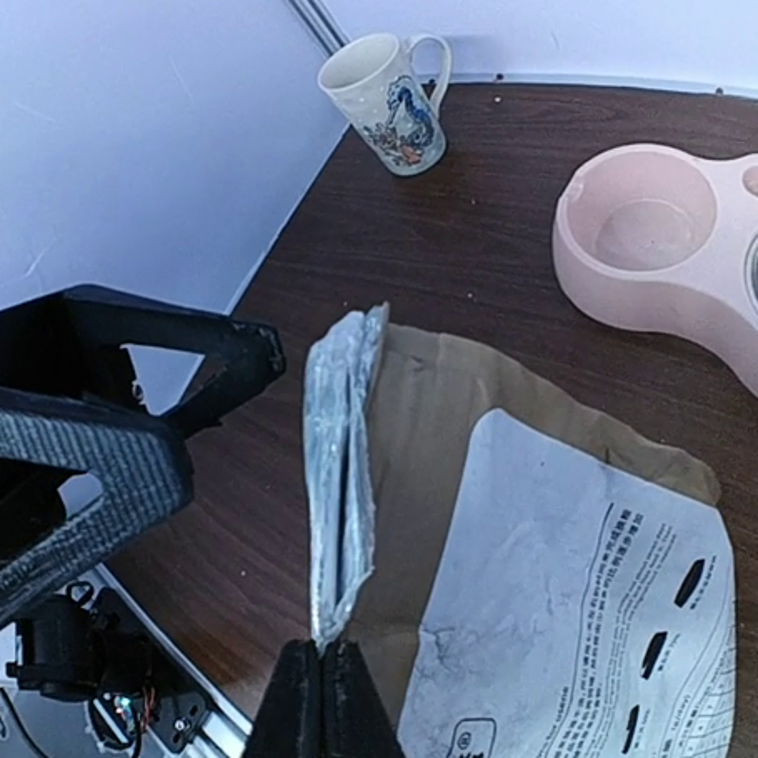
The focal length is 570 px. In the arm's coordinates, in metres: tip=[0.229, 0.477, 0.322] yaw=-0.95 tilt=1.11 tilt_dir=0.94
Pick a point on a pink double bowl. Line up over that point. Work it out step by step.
Pink double bowl: at (710, 252)
Going straight down, the gripper lands at: (574, 666)
Offset right in the image ≈ 0.168 m
Offset up in the image ≈ 0.235 m
Image right, in the arm's axes = (cos(yaw), sin(yaw)) = (cos(-0.95), sin(-0.95)) = (0.582, -0.813)
Image up, in the arm's axes = (-sin(yaw), cos(yaw)) = (0.813, 0.582)
Move = offset right × image right + offset up × image up = 0.168 × (0.582, -0.813) + 0.235 × (0.813, 0.582) = (0.289, 0.000) m
Target = tip + move = (0.229, 0.477) + (0.289, 0.000) = (0.518, 0.477) m
Length of the move = √(0.289² + 0.000²) = 0.289 m
Lined up before moving (within 0.02 m)? 0.289 ≥ 0.02, so no
